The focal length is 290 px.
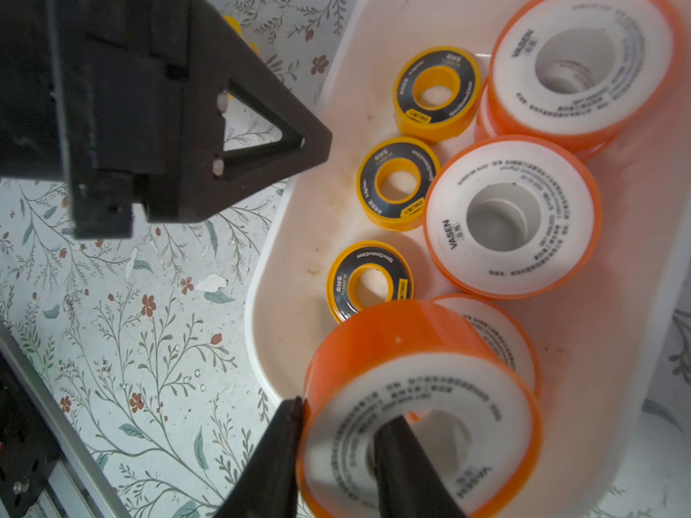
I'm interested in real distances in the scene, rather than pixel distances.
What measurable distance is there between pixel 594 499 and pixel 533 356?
55 mm

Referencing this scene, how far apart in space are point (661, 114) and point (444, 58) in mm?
114

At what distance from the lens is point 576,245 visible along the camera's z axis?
127 millimetres

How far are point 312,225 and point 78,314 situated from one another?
28.6 centimetres

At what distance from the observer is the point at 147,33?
0.074m

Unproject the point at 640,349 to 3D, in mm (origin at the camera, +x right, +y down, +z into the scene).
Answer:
(103, 30, 105)

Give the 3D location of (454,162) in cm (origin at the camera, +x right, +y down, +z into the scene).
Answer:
(5.5, -4.6, 14.7)

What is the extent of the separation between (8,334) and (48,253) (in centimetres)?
10.0

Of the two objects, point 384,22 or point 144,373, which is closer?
point 384,22

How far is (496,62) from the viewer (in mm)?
149

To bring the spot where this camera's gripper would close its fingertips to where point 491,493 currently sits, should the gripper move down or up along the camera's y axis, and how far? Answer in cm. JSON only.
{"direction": "down", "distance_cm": 2.0}

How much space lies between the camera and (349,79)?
0.165 m

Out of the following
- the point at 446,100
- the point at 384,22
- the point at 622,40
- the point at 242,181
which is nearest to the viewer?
the point at 242,181

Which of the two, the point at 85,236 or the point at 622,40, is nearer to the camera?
the point at 85,236

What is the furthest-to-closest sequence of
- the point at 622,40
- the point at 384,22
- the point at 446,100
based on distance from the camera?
the point at 446,100 > the point at 384,22 > the point at 622,40

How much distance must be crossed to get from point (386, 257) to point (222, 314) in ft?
0.478

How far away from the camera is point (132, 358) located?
0.260m

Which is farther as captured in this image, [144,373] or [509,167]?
[144,373]

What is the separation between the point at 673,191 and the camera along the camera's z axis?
0.120 meters

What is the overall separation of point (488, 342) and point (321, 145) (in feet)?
0.419

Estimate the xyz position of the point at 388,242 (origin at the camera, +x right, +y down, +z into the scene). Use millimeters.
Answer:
(30, -11, 200)

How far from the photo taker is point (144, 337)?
0.852ft

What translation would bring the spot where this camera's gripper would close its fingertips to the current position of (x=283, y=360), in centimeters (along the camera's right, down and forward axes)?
(-3.2, 0.3, 6.4)

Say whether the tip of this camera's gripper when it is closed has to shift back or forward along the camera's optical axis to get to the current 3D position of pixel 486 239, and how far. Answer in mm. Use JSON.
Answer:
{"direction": "forward", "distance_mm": 52}

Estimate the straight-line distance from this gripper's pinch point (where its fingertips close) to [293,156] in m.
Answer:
0.100

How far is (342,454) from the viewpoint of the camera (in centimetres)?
8.2

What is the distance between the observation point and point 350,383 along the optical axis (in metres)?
0.074
